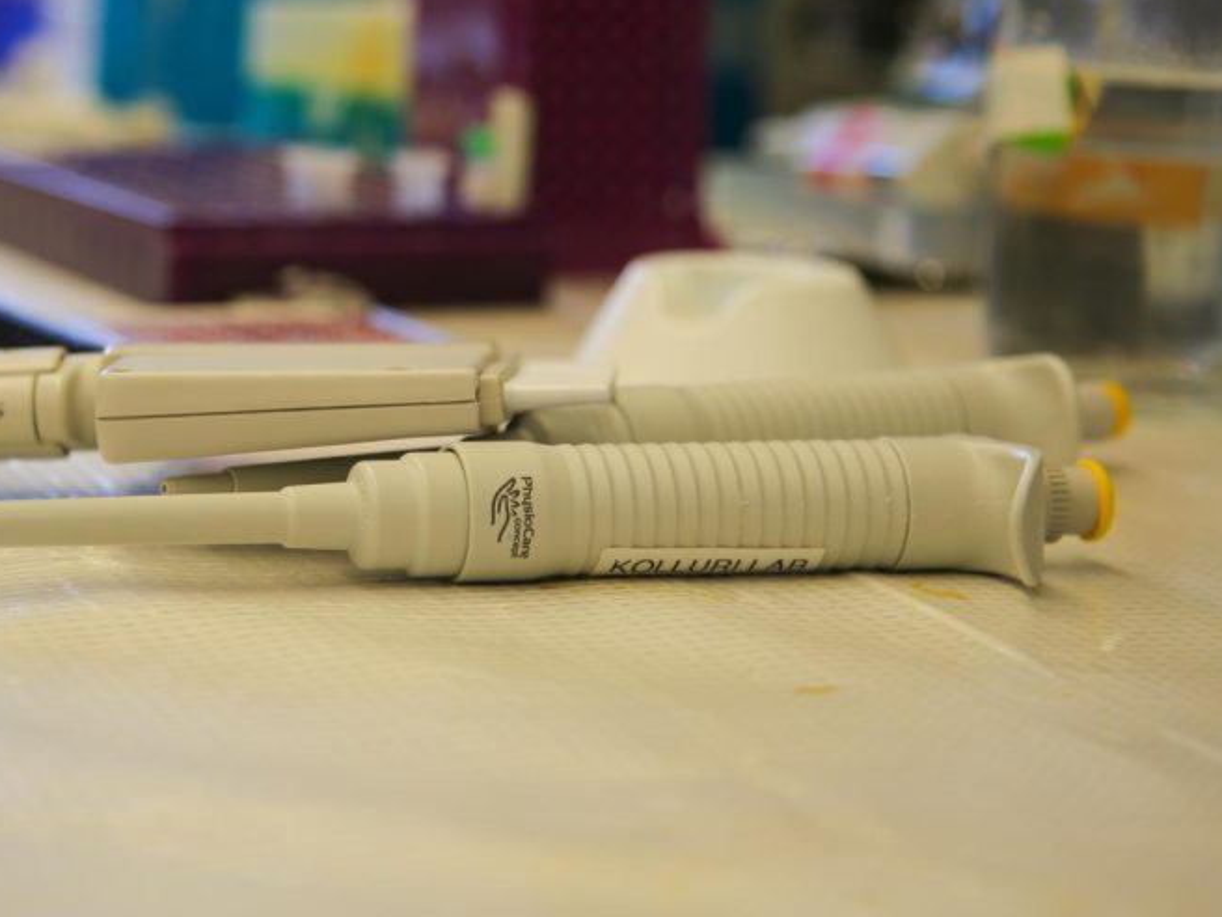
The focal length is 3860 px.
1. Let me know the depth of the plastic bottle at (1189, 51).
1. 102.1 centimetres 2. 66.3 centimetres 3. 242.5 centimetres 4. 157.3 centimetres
1
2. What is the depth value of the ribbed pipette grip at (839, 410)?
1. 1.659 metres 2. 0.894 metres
2
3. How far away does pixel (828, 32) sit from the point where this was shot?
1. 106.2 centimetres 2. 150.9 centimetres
2
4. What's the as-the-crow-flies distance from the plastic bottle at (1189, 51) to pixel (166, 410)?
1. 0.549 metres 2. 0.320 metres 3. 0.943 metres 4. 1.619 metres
2
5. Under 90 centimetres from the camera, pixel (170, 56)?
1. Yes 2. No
2
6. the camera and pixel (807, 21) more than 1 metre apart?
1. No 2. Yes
2
